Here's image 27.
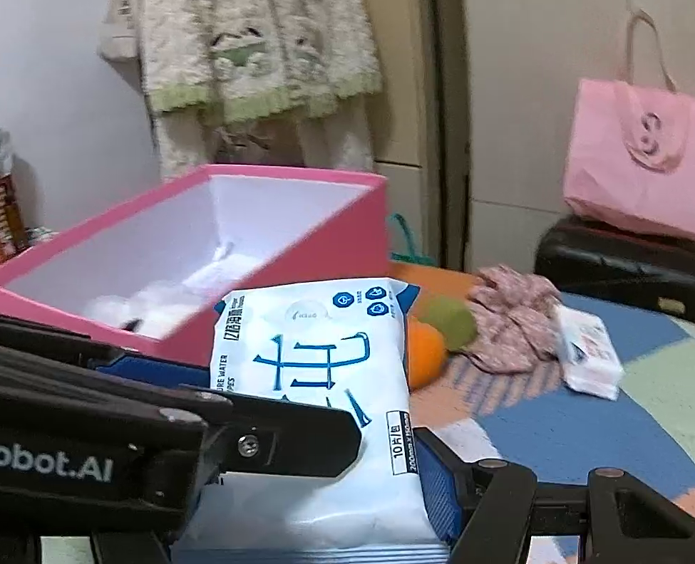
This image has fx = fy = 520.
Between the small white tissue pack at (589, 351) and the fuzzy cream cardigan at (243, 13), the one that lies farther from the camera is the fuzzy cream cardigan.
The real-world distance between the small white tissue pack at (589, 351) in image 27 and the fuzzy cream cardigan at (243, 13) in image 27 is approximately 37 in.
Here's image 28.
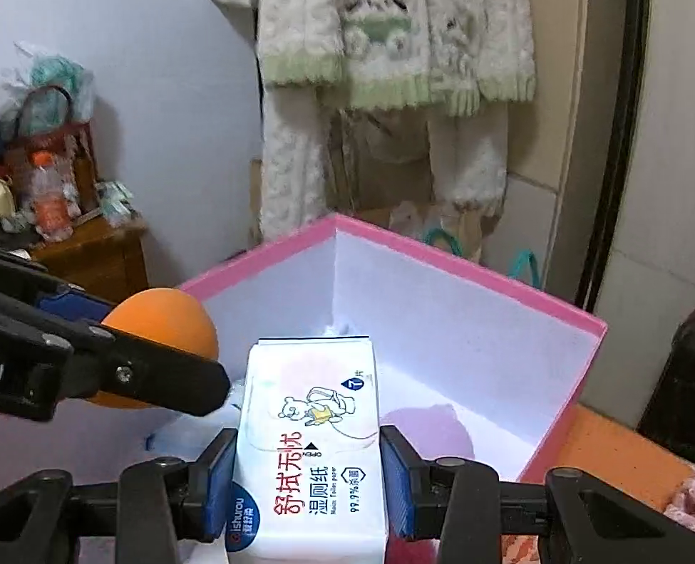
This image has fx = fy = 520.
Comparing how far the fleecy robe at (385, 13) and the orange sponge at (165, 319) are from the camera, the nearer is the orange sponge.
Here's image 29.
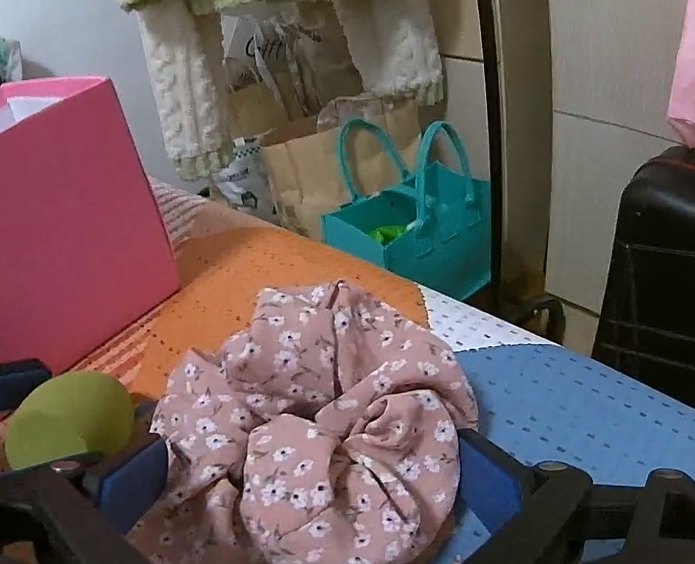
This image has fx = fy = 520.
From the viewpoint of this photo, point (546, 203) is 41 in away.
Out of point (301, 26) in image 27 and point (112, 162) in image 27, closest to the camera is point (301, 26) in image 27.
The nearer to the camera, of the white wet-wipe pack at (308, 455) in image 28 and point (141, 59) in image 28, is the white wet-wipe pack at (308, 455) in image 28.
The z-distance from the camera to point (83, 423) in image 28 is 10 in.
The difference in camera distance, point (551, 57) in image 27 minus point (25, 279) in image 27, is 24 in.
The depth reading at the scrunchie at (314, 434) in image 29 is 5 in.
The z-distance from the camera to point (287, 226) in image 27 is 21 in.
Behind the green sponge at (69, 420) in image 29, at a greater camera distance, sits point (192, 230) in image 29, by 6 in.
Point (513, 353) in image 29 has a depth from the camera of 7 in.
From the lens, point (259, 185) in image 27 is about 21 in away.
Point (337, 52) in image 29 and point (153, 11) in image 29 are 22 in apart.
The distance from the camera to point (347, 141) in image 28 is 58 in.
